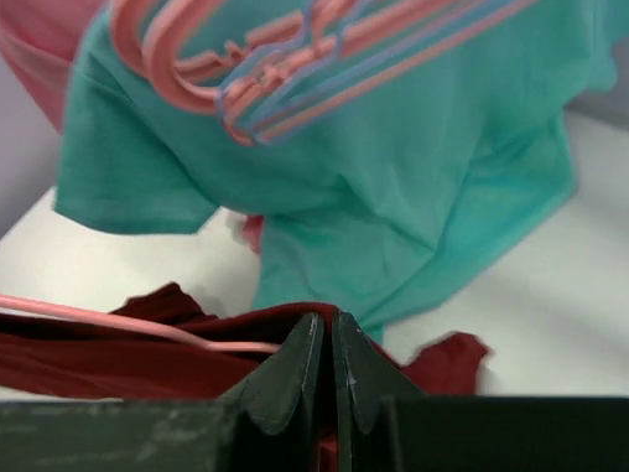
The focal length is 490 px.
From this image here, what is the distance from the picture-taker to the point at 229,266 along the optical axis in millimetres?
579

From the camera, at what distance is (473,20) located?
315mm

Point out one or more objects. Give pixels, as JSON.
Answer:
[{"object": "shirt", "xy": [60, 354]}]

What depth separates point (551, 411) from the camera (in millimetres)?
32

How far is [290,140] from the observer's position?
41.0 cm

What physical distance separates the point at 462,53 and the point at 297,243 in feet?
0.816

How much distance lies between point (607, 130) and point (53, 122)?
1.792 ft

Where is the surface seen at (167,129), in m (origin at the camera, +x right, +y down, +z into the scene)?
(-0.110, -0.080, 0.373)

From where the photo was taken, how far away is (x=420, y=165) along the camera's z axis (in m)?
0.484

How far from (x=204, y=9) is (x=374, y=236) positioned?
0.298m

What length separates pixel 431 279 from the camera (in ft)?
1.617

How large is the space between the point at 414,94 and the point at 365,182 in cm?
8.8

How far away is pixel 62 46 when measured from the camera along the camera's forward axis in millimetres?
328

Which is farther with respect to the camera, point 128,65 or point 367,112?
point 367,112

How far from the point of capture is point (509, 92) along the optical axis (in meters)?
0.476

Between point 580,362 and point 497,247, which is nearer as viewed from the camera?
point 580,362

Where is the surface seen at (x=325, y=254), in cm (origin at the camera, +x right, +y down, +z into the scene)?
(1.2, 2.0, 52.3)
